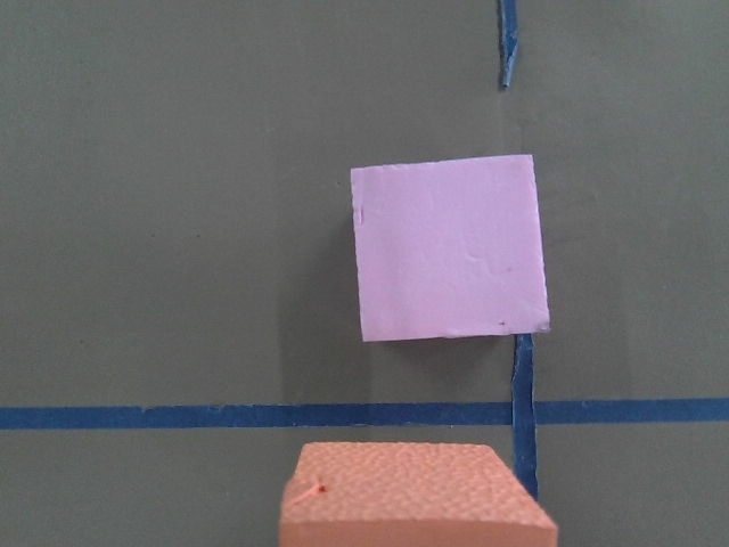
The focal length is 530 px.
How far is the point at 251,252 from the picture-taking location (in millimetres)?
240

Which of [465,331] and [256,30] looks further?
[256,30]

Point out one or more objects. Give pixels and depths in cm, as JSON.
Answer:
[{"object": "pink block", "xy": [450, 246], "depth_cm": 17.8}, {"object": "orange block", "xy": [416, 497], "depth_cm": 10.3}]

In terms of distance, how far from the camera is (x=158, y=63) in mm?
249

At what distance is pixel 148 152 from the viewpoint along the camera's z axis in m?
0.246

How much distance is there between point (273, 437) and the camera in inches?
9.14

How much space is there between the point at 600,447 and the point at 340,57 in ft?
0.686

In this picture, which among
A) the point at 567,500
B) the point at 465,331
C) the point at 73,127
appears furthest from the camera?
the point at 73,127

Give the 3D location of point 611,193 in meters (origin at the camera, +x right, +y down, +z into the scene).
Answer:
(0.110, -0.037, 0.236)

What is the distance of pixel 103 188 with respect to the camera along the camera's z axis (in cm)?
24.5

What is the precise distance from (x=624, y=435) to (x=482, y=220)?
123 mm

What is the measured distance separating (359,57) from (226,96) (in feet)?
0.212

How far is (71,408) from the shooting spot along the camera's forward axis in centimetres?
23.7

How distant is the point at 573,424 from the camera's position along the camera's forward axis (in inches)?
8.97

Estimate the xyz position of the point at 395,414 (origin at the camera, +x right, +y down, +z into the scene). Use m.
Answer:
(0.014, 0.060, 0.231)

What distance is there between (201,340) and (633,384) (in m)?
0.191

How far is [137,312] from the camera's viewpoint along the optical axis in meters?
0.240

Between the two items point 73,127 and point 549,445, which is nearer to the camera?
point 549,445
